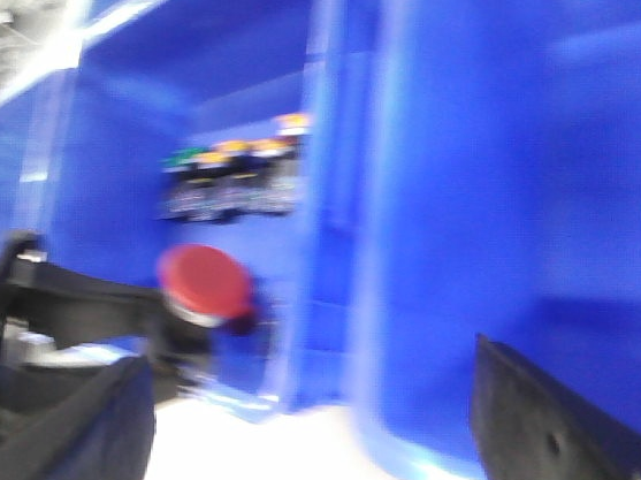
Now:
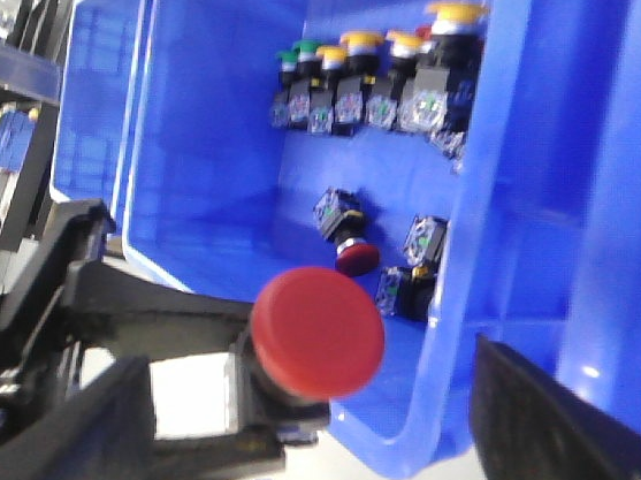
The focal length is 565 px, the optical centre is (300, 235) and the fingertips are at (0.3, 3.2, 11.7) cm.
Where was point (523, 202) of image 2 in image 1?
[337, 221]
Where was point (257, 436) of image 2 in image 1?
[165, 363]
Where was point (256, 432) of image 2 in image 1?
[165, 361]
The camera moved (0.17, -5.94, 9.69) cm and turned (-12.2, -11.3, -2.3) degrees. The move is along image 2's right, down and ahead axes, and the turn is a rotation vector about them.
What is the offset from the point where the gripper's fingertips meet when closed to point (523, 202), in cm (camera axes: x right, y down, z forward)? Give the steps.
In image 1: (337, 221)
Lens distortion: small
Corrected for the turn = (337, 221) rotated by (12.2, 11.3, 2.3) degrees = (458, 99)
Parallax in y = 99 - 202 = -103 px
Pixels from centre = 99 - 235 = -136 px
Depth = (focal length × move down - pixels from centre × move ahead) / parallax = (565 × (-5.94) - (-136) × 9.69) / (-103) = (-3356.1 - (-1317.84)) / (-103) = -2038.26 / (-103) = 19.8 cm
Right of the camera = (x - centre x) × depth / focal length = (523 - 300) × 19.8 / 565 = 7.8 cm
Down from the camera = (y - centre y) × depth / focal length = (202 - 235) × 19.8 / 565 = -1.2 cm
Offset = (right, down, depth) - fingertips = (7.8, -1.2, 19.8) - (0.3, 3.2, 11.7) = (7.5, -4.4, 8.1) cm
Would the fingertips close on that exact spot? no
